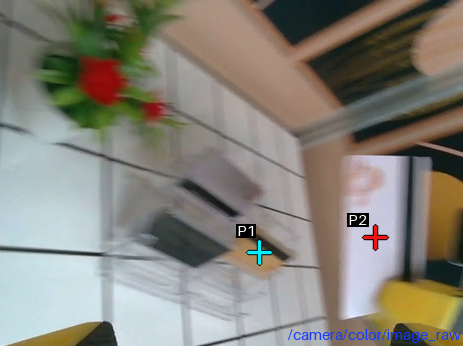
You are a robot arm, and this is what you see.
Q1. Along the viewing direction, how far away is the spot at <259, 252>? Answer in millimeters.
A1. 405 mm.

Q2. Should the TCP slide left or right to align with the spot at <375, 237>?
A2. Right.

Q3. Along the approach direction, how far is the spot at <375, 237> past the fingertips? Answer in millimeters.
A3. 91 mm.

